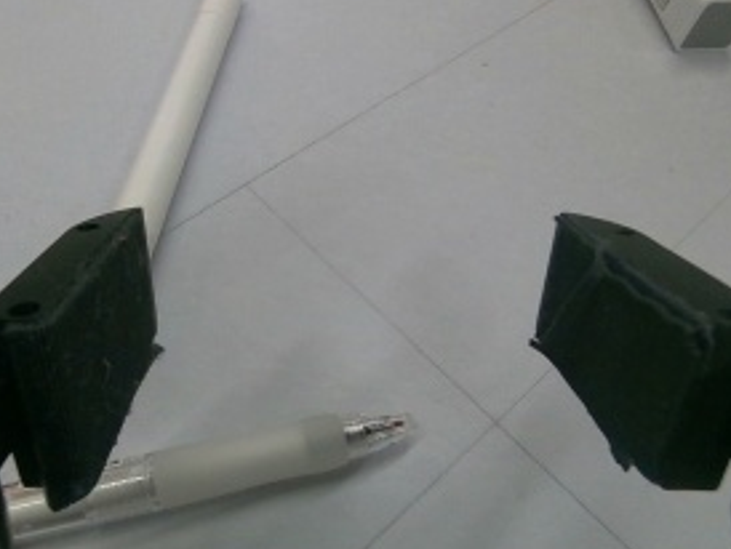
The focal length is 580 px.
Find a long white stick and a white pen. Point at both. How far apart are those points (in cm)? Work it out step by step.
Long white stick: pixel (158, 166), depth ≈ 15.8 cm
White pen: pixel (161, 481), depth ≈ 11.4 cm
Difference across the image ≈ 7.3 cm
Depth difference = 15.8 − 11.4 = 4.4 cm
Total distance = √(difference across the image² + depth difference²) = √(7.3² + 4.4²) = 8.5 cm
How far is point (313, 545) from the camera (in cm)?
11.6
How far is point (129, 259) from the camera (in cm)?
9.5
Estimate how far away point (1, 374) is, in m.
0.072
